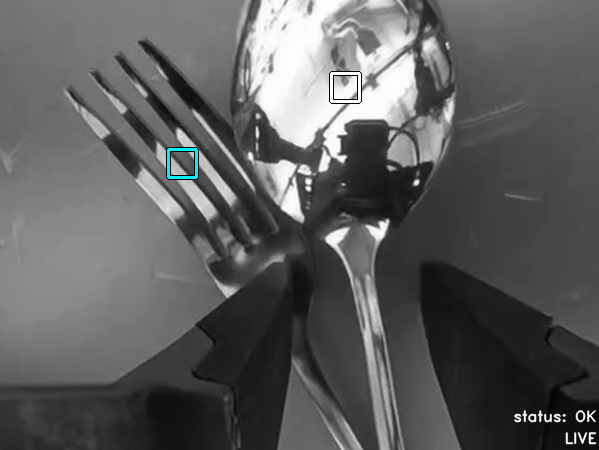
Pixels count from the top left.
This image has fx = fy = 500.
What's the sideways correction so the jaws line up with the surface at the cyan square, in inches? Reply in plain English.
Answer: 1.5 inches left, approximately.
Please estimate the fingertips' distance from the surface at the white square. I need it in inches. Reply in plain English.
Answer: roughly 1.8 inches
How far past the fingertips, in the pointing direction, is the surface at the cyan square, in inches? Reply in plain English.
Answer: About 0.4 inches.
